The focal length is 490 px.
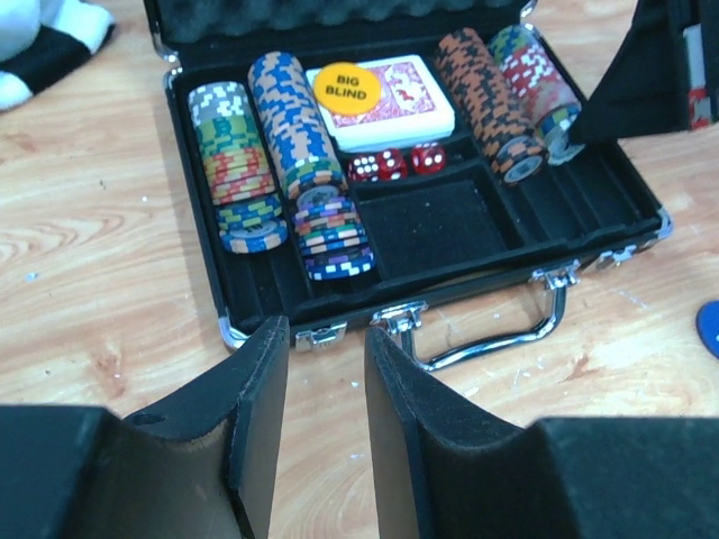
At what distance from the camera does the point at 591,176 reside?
35.8cm

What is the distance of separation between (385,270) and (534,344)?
106 millimetres

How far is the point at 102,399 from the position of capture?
0.841ft

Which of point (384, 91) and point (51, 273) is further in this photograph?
point (384, 91)

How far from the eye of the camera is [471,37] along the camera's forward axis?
36.6 cm

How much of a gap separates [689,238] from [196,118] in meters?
0.36

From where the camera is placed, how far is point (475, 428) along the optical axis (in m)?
0.07

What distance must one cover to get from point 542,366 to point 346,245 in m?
0.15

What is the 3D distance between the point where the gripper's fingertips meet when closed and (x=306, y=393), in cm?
13.9

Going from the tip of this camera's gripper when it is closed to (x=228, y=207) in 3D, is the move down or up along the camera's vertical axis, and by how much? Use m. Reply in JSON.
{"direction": "up", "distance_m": 0.057}

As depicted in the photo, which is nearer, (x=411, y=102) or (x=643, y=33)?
(x=643, y=33)

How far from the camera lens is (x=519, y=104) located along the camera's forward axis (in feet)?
1.13

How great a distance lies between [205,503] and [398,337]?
0.22m

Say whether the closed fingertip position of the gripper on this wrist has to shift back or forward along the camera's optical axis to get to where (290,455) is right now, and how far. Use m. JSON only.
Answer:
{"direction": "forward", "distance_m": 0.111}

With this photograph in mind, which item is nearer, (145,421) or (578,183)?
(145,421)

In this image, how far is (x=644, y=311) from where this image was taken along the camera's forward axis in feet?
1.11

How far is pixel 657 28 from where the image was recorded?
27.3cm

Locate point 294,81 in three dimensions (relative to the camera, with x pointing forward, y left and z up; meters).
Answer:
(0.319, 0.043, 0.124)

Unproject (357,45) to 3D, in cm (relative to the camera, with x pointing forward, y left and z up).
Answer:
(35.2, 0.2, 16.2)

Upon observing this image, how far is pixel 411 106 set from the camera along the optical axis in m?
0.35

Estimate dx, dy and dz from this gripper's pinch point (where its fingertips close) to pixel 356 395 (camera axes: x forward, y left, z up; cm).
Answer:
(13.2, -0.8, -5.3)

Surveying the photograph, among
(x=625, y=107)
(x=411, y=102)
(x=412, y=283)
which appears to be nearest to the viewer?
(x=412, y=283)

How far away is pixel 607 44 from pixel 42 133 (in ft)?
1.60

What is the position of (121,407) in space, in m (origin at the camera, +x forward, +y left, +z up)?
(0.256, 0.130, -0.076)

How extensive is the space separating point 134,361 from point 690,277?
378mm

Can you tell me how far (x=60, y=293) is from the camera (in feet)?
0.91

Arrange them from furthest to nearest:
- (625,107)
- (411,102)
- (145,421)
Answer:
(411,102), (625,107), (145,421)
